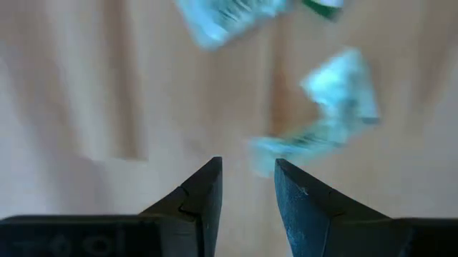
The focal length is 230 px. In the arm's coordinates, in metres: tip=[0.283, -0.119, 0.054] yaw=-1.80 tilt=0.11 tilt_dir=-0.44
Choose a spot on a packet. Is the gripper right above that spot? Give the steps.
Packet: pixel (336, 93)
Where the gripper would land: (243, 137)
Offset right in the picture ≈ 0.063 m
Offset up in the picture ≈ 0.032 m
Picture right, in the arm's axes = (cos(yaw), sin(yaw)) = (cos(-1.80), sin(-1.80)) = (-0.227, -0.974)
Picture up, in the arm's axes = (-sin(yaw), cos(yaw)) = (0.974, -0.227)
Move = offset right × picture right + offset up × picture up = 0.063 × (-0.227, -0.974) + 0.032 × (0.974, -0.227) = (0.017, -0.069) m
Target = tip + move = (0.283, -0.119) + (0.017, -0.069) = (0.300, -0.188) m
Length of the move = √(0.017² + (-0.069)²) = 0.071 m
Lined up (within 0.02 m)? 0.071 ≥ 0.02, so no
